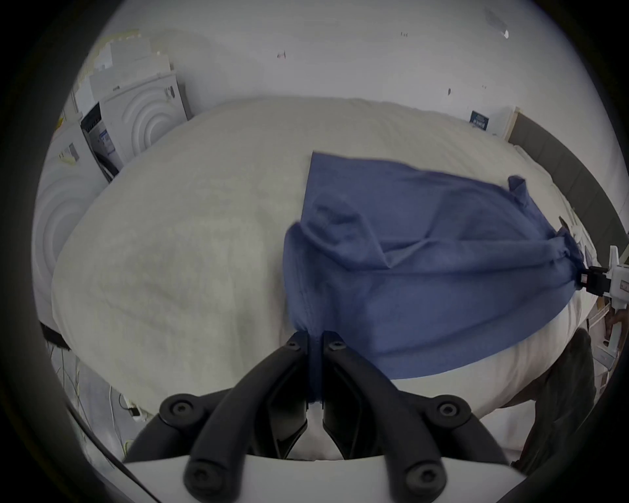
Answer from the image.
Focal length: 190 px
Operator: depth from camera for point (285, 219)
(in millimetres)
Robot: around 200 mm
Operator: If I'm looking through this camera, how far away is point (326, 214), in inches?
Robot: around 7.8 in
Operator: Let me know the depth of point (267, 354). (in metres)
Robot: around 0.125 m
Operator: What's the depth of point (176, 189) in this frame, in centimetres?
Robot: around 24.5 cm
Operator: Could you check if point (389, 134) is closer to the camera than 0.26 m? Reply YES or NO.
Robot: NO
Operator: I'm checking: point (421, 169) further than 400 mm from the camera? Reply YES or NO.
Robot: NO
